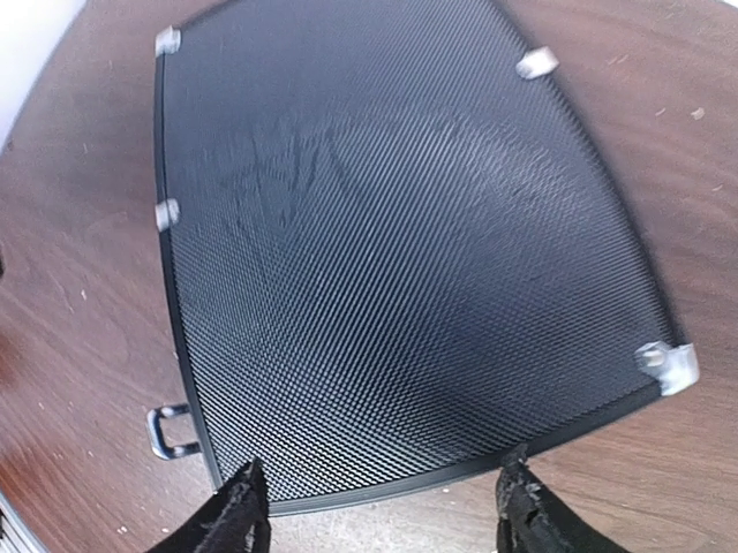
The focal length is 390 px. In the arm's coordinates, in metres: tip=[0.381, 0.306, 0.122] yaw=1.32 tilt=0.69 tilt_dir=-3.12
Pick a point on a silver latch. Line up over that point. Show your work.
Silver latch: at (672, 365)
Where the gripper would land: (406, 452)
Gap right in the picture ≈ 0.103 m
Gap up in the picture ≈ 0.024 m
Picture right, in the arm's axes = (cos(yaw), sin(yaw)) = (cos(1.32), sin(1.32)) = (0.248, 0.969)
Picture up, in the arm's axes = (-sin(yaw), cos(yaw)) = (-0.969, 0.248)
Move = gap right × picture right + gap up × picture up = 0.103 × (0.248, 0.969) + 0.024 × (-0.969, 0.248) = (0.002, 0.106) m
Goal = tip + move = (0.381, 0.306) + (0.002, 0.106) = (0.383, 0.412) m
Distance to move = √(0.002² + 0.106²) = 0.106 m
Lined up already (within 0.02 m)? 0.106 ≥ 0.02, so no
